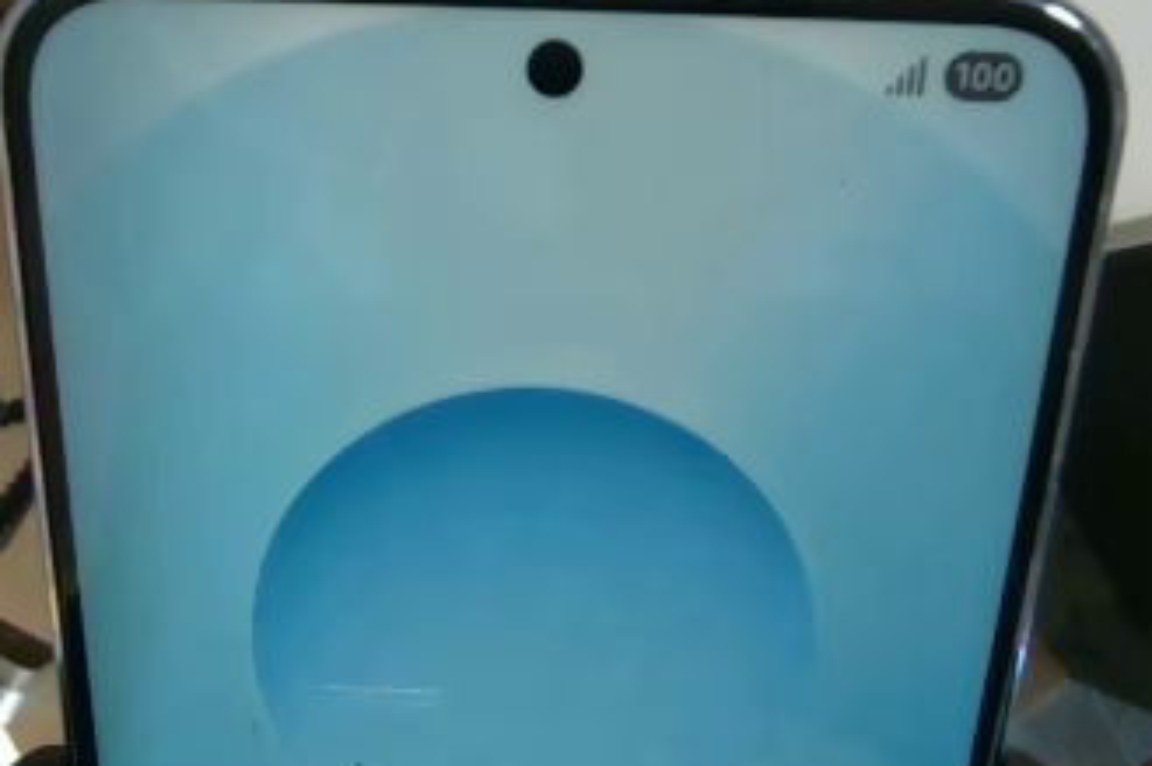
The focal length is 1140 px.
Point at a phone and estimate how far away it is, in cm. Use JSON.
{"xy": [554, 274], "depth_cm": 7.5}
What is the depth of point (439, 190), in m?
0.07
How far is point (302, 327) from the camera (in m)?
0.08
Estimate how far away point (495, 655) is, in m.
0.08
